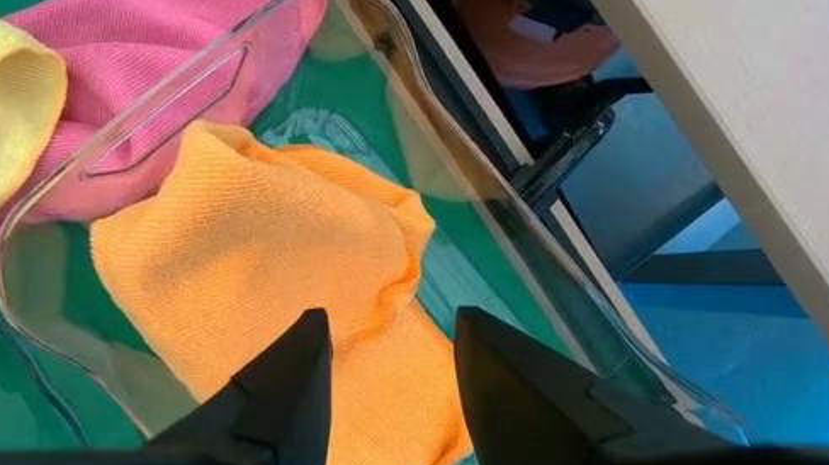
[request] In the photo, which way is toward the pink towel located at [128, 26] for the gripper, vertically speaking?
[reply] up
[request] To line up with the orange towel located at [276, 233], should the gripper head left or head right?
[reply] left
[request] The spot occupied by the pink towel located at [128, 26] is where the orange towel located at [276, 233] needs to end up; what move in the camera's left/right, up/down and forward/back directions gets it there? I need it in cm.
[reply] 8.2 to the left; 10.7 up; 6.2 forward
